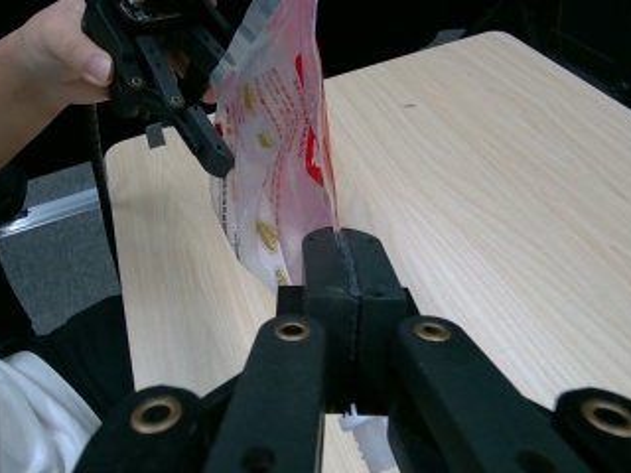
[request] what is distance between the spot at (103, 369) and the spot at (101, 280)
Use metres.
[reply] About 0.827 metres.
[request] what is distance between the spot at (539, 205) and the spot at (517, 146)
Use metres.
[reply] About 0.089 metres.
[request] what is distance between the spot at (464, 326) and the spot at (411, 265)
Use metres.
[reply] About 0.071 metres.
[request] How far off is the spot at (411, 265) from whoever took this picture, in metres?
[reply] About 0.395 metres.
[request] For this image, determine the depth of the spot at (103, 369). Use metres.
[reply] About 0.424 metres.
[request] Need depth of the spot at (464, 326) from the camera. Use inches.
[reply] About 13.9 inches.
